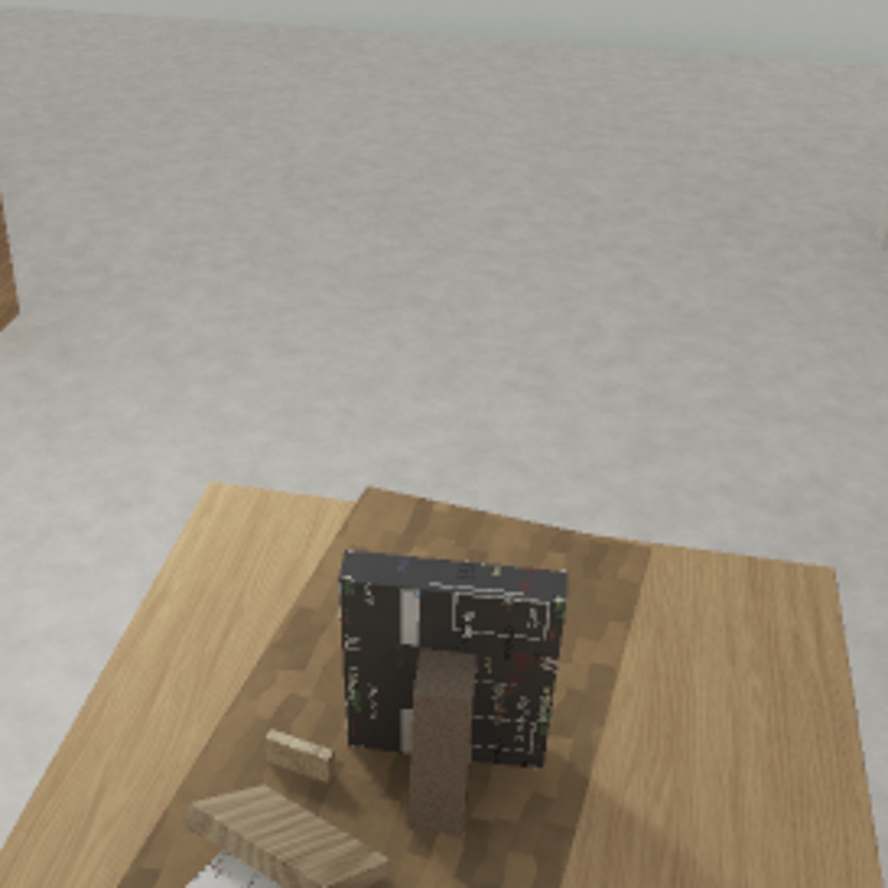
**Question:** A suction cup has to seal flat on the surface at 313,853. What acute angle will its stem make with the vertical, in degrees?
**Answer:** 35 deg.

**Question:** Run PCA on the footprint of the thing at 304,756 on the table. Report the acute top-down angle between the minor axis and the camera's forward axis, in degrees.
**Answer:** 21 deg.

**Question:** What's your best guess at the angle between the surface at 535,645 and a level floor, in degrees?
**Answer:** 79 deg.

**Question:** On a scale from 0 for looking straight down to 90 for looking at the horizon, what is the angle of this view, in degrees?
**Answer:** 56 deg.

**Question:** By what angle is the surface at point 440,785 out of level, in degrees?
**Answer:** 90 deg.

